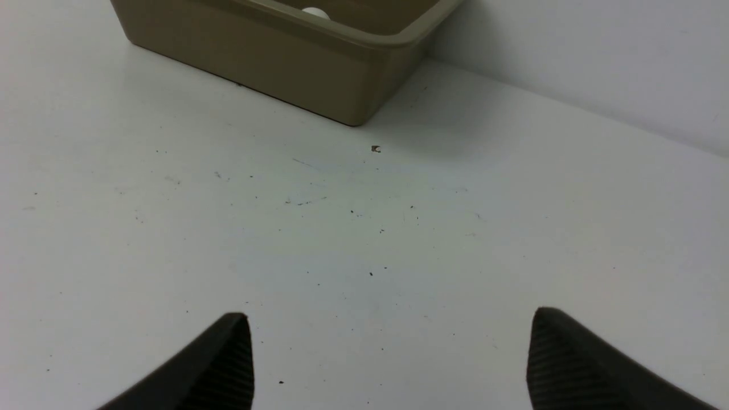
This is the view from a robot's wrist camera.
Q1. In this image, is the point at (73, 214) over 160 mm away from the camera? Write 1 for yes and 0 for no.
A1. 1

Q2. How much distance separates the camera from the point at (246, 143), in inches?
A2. Roughly 15.6 in.

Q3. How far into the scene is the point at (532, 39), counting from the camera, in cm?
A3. Roughly 53.3 cm.

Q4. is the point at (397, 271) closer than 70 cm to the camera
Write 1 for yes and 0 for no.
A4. 1

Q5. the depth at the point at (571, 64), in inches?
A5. Roughly 21.0 in.

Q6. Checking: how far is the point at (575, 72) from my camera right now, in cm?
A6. Roughly 53.5 cm.

